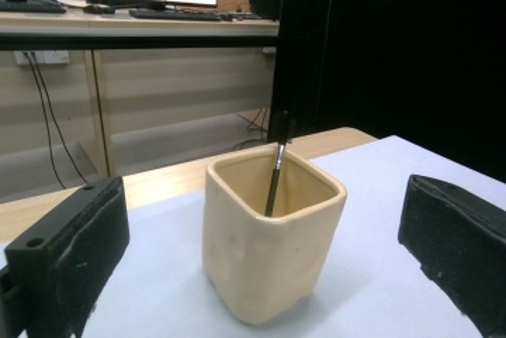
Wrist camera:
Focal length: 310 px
Measured from the camera's view, what's the offset of the cup seen at (271, 238) from the thin brush seen at (277, 175) in left/right, up/down and forward/back?
=> left by 0.5 in; down by 1.4 in; back by 2.7 in
Is a finger opening of 8.3 in wide enough for the cup?
=> yes
